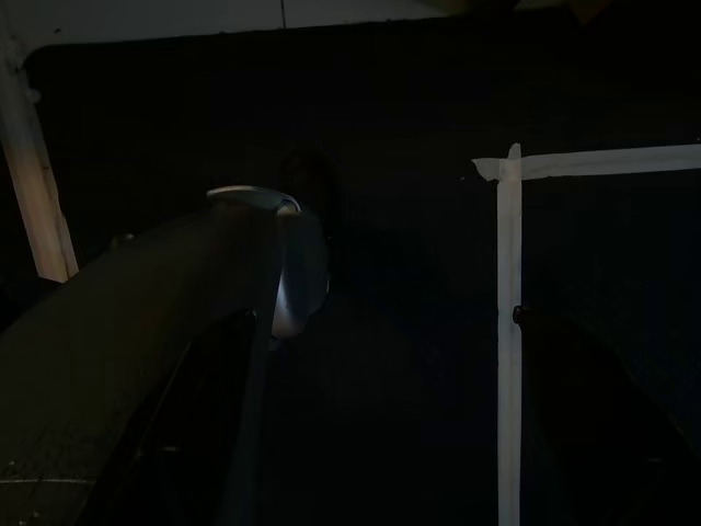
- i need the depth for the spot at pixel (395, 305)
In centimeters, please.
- Roughly 60.8cm.
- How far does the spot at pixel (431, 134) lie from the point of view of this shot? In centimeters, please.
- The camera is 56.9cm from the spot at pixel (431, 134).
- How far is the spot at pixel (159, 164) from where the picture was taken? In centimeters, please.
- Depth: 58.2cm.
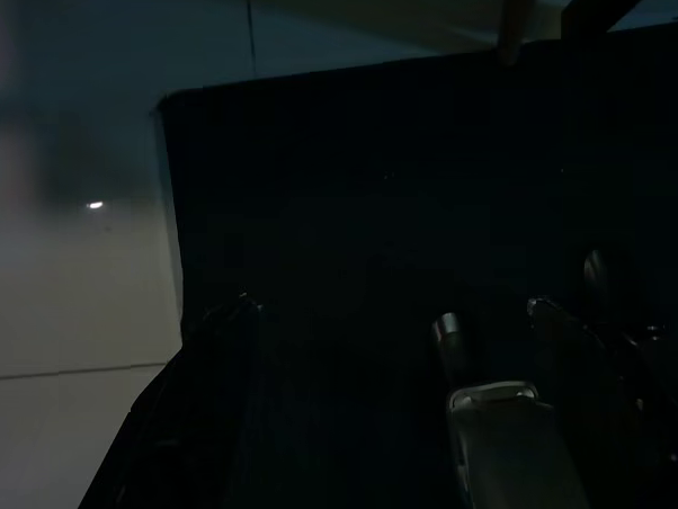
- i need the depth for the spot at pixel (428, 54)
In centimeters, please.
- Roughly 59.9cm.
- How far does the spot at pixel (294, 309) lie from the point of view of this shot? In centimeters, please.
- The camera is 63.8cm from the spot at pixel (294, 309).
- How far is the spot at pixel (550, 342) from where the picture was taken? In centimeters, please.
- Depth: 10.0cm.
